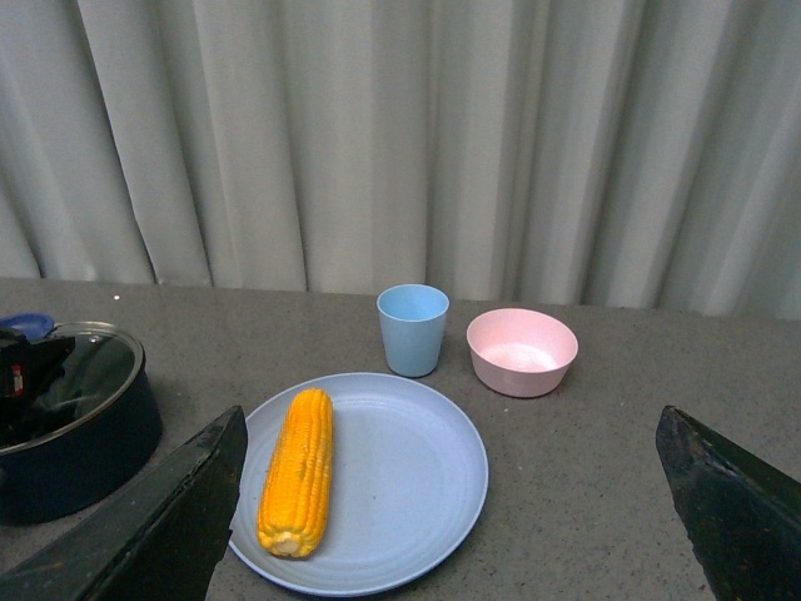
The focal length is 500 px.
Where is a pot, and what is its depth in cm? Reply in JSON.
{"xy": [95, 435], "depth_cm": 39.0}
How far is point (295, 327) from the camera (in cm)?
65.1
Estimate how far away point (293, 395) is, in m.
0.492
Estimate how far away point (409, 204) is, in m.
0.656
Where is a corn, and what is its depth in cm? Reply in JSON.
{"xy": [293, 507], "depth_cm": 35.7}
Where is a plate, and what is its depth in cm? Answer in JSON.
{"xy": [409, 481], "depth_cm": 43.0}
